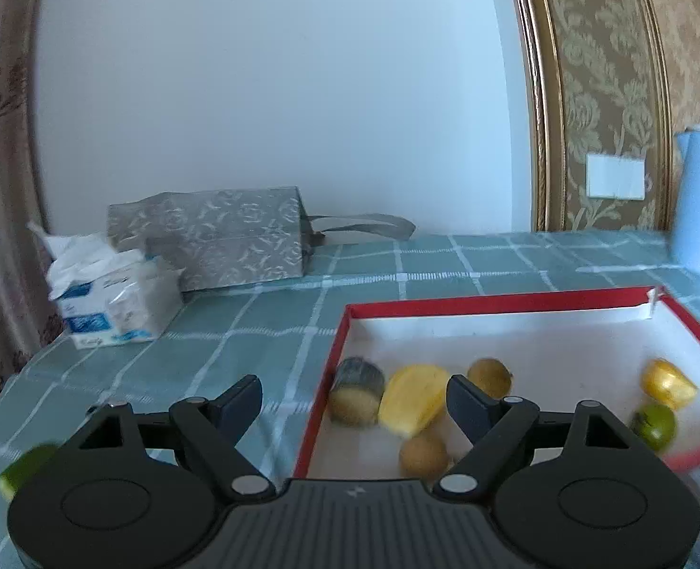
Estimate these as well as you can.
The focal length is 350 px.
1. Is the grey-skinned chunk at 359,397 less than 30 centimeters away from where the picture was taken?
yes
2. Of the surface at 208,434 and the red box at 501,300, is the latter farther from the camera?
yes
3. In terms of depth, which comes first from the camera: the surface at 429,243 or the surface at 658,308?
the surface at 658,308
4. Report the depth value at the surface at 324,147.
68.7 centimeters
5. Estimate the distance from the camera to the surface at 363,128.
66.8 centimeters
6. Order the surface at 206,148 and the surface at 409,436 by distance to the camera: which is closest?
the surface at 409,436
